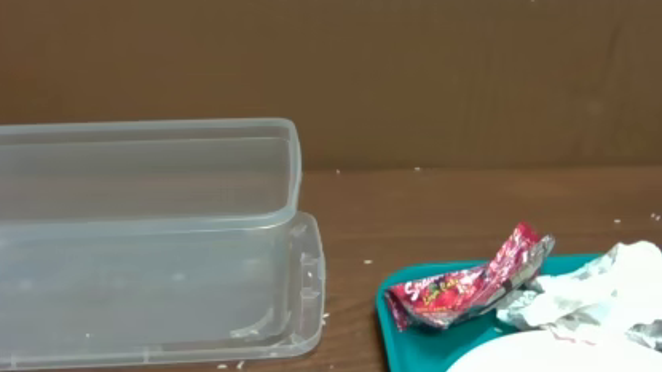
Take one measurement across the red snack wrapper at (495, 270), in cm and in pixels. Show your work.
Actual size ≈ 13.1 cm
Endpoints: (395, 320), (552, 243)
Size in pixels = √((552 − 395)² + (320 − 243)²) = 175 px
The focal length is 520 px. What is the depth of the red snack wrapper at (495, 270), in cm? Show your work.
Depth = focal length × actual size ÷ size in pixels = 520 × 13.1 ÷ 175 = 38.9 cm
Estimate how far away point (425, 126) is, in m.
0.60
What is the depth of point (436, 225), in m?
0.50
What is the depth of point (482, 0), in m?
0.53
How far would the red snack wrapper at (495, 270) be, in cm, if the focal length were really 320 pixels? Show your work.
Depth = focal length × actual size ÷ size in pixels = 320 × 13.1 ÷ 175 = 24.0 cm
